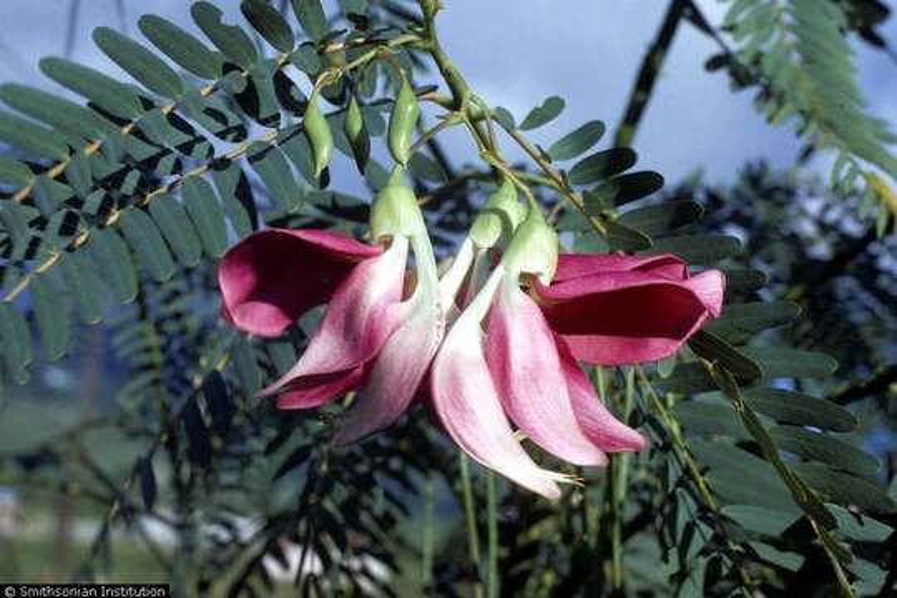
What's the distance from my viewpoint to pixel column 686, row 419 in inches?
21.1
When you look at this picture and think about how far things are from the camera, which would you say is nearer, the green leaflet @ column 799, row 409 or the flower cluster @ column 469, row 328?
flower cluster
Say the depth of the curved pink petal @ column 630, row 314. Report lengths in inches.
17.5
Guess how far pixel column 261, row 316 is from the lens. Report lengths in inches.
18.5
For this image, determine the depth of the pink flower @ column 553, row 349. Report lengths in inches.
17.0
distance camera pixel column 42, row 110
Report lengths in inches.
19.5
